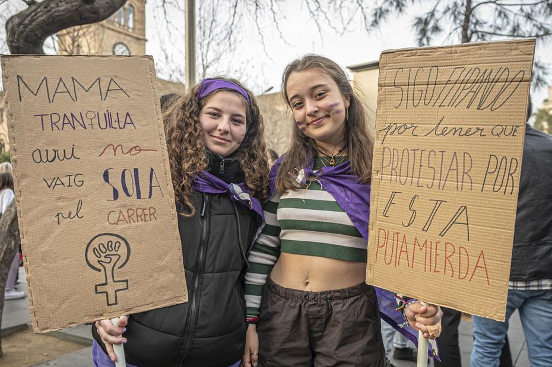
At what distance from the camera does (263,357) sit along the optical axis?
6.36 feet

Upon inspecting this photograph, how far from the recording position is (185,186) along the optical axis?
188 cm

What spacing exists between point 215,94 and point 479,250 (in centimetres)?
120

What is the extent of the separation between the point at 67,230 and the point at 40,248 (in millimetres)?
95

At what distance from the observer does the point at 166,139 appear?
2.01 m

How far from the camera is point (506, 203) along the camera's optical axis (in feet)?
4.64

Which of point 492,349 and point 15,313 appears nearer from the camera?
point 492,349

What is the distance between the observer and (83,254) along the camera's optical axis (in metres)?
1.55

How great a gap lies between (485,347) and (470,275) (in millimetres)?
1575

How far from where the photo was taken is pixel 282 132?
23270 millimetres

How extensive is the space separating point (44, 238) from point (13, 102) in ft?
1.43

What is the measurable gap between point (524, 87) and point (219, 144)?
1.15m

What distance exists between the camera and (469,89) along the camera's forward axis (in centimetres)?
150

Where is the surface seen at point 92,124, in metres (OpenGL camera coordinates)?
(-0.61, 0.20, -1.59)

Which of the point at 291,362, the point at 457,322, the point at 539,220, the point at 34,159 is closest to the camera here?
the point at 34,159

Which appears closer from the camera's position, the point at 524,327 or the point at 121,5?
the point at 524,327

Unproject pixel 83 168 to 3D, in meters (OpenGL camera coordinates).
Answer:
(-0.63, 0.05, -1.57)

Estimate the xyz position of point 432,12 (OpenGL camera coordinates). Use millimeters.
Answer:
(1803, 1975, -5531)

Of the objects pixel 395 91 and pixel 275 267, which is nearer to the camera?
pixel 395 91

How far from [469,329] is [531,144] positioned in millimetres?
3134

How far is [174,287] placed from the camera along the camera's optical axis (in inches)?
64.8

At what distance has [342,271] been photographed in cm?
189

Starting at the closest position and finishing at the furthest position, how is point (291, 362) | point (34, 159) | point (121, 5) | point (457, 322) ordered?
1. point (34, 159)
2. point (291, 362)
3. point (457, 322)
4. point (121, 5)
